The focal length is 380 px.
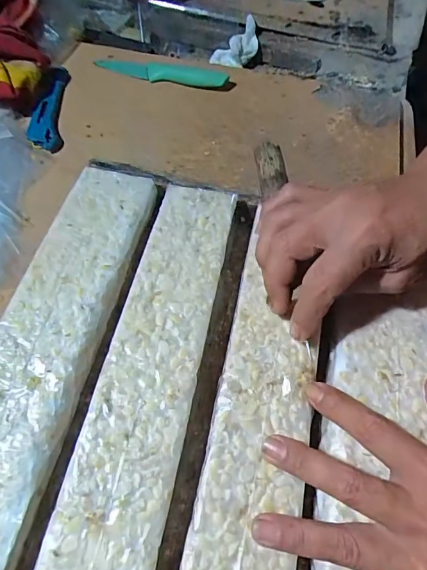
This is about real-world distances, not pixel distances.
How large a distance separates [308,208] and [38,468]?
23.4cm

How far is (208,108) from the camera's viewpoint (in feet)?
1.520

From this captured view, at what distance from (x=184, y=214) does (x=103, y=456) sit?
0.191 meters

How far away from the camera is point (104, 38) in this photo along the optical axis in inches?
20.75

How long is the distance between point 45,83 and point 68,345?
35.3 cm

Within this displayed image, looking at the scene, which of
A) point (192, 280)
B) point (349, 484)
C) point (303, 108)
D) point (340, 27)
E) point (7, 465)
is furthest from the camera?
point (340, 27)

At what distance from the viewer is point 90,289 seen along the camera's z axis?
283 mm

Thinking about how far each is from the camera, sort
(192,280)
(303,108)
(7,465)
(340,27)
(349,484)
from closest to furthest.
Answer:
(349,484)
(7,465)
(192,280)
(303,108)
(340,27)

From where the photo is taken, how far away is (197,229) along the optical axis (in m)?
0.315

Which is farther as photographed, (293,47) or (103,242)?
(293,47)

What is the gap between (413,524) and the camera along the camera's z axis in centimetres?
19.6

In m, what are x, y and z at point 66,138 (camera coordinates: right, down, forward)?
(-0.166, -0.165, 0.434)

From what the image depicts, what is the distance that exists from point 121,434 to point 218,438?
6.0 centimetres

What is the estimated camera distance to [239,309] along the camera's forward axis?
282 mm

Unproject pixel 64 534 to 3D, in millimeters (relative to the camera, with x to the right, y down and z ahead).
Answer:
(-82, 137, 211)

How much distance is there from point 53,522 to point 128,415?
0.067 meters

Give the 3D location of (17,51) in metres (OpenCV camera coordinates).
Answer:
(-0.216, -0.257, 0.423)

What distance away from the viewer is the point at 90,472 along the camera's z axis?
0.225 meters

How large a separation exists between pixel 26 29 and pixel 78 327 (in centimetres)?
39.8

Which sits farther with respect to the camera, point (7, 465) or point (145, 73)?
point (145, 73)

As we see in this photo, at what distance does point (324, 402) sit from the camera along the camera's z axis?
24.5 cm

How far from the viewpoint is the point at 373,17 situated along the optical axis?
1.704ft

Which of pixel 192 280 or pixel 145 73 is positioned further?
pixel 145 73
